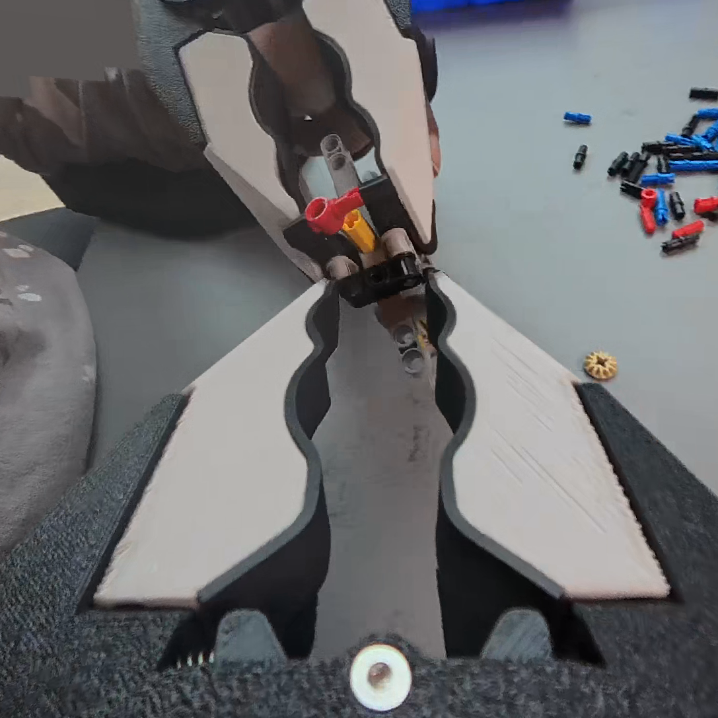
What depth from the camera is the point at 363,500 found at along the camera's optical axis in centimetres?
20.6

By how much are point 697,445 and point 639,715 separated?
16.9 cm

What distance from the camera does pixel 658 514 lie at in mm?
71

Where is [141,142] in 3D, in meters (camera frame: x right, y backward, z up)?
(-0.131, -0.323, 0.132)

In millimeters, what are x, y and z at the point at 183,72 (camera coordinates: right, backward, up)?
(-59, -180, 98)

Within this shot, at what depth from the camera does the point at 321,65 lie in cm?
20.8

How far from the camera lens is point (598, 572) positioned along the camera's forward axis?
0.214 feet

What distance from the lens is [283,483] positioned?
78 millimetres

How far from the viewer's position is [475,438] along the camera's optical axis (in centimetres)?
8.4

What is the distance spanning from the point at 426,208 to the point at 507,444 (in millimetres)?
93

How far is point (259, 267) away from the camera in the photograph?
296mm

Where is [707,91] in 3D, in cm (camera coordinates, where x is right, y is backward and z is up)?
(20.5, -29.4, 15.7)

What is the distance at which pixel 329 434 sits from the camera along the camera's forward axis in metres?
0.226

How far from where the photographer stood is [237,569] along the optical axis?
67 millimetres
